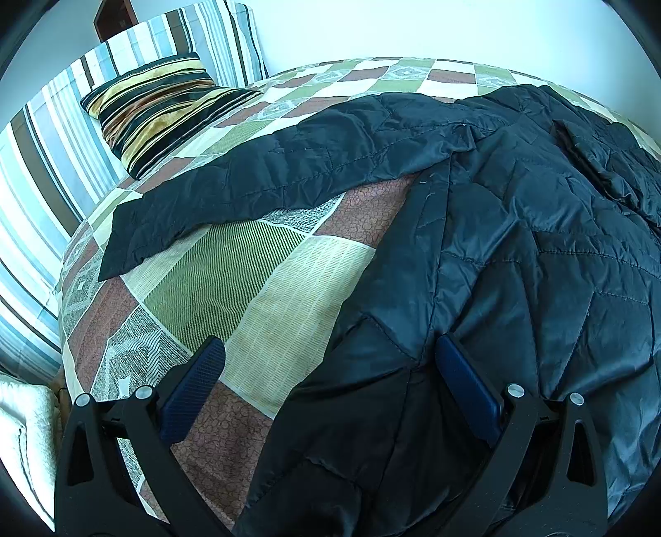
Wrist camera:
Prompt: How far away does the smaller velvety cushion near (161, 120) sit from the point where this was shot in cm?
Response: 40.2

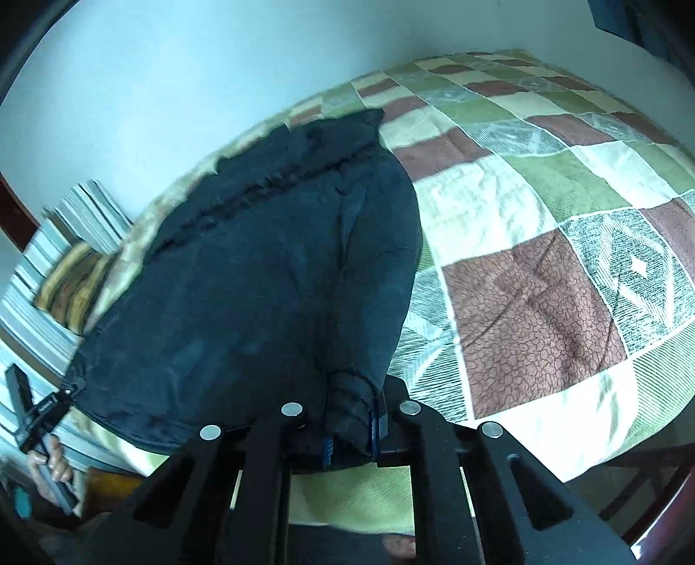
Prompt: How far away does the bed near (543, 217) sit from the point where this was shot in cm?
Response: 15.0

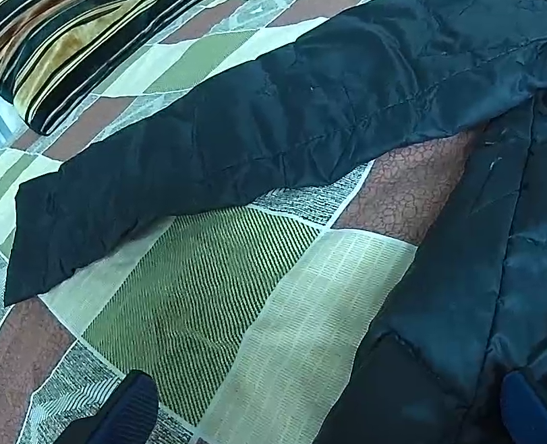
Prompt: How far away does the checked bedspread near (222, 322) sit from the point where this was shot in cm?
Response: 17.0

